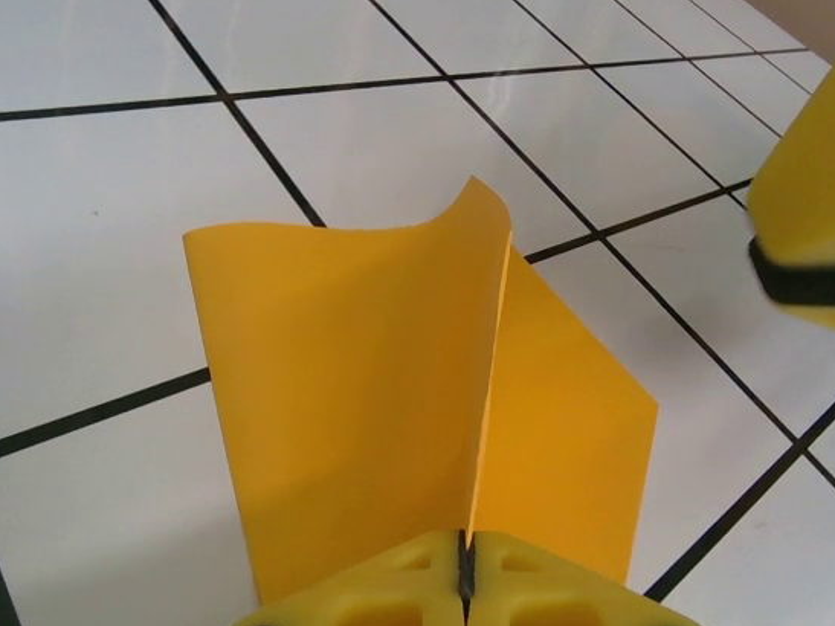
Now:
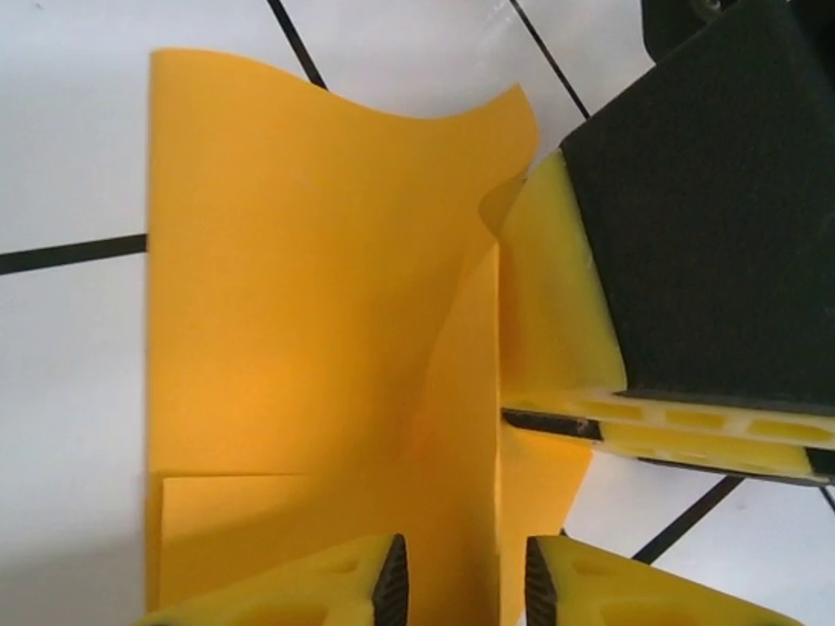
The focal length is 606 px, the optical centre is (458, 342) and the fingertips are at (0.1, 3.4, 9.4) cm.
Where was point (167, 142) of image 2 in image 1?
[209, 298]
